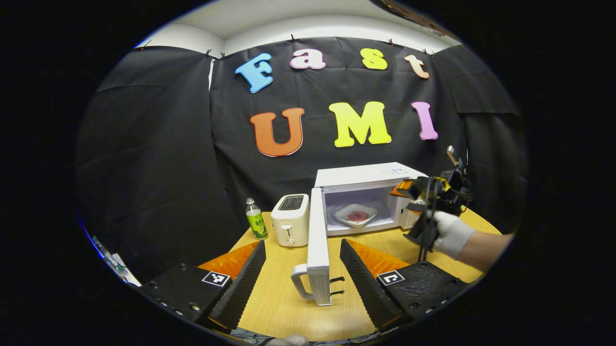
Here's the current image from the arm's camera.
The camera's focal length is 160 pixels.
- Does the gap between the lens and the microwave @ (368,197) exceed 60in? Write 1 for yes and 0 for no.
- 0
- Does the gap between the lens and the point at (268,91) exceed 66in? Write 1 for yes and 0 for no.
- 0
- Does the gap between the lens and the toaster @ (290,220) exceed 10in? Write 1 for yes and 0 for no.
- 1
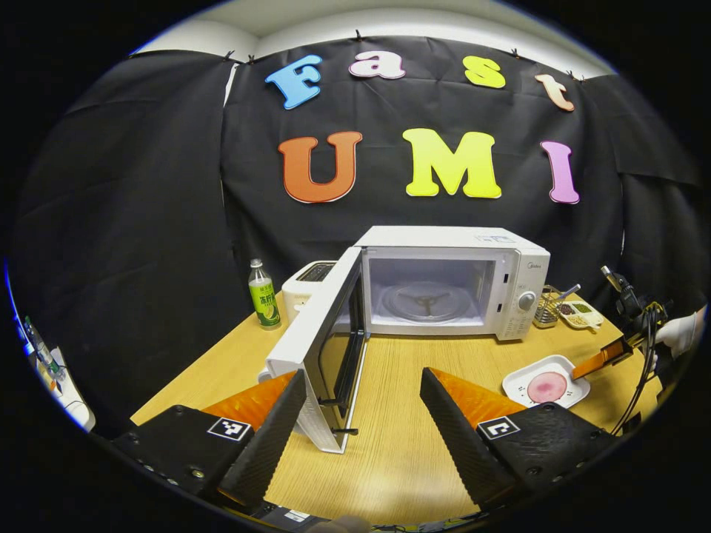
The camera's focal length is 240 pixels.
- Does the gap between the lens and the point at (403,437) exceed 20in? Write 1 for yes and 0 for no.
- 0
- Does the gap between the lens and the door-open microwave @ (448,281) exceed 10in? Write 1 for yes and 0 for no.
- 1
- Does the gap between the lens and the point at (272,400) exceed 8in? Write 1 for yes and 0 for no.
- 0
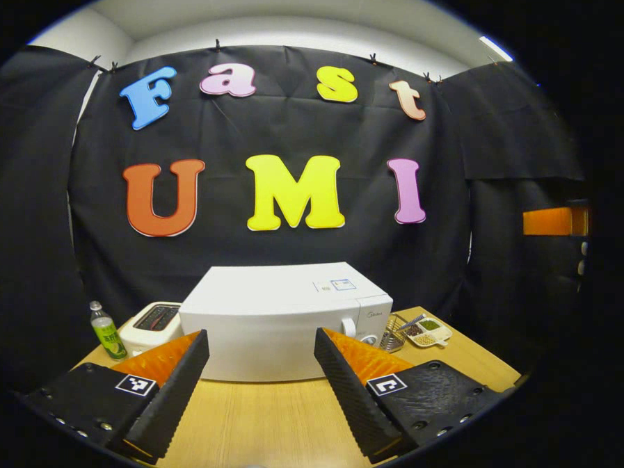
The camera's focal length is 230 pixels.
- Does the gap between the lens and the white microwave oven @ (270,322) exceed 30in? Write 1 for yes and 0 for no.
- 0
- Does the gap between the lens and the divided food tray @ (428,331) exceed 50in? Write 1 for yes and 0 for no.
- 0
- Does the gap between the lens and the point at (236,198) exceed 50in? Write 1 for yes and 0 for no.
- 0
